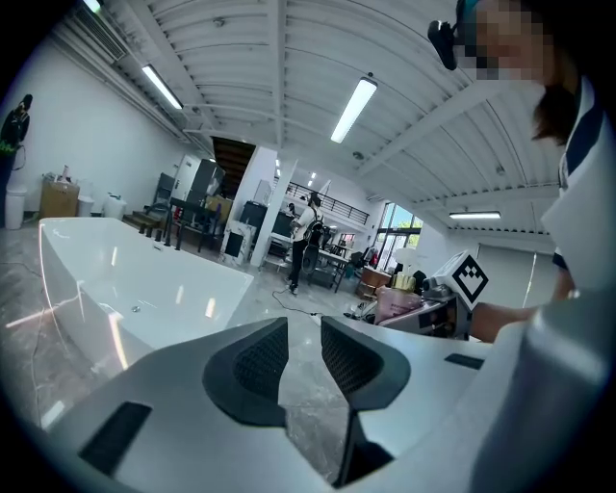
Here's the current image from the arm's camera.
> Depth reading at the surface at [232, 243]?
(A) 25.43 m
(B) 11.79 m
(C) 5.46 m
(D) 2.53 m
D
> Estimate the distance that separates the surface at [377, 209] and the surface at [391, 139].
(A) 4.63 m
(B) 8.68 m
A
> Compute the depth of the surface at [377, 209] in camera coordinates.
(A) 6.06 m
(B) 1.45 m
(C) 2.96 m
A
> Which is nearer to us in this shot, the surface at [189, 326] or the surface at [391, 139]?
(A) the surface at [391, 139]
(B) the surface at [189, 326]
B
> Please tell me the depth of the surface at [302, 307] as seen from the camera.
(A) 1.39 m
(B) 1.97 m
B
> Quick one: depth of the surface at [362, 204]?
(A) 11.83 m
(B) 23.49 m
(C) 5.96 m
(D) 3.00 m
C
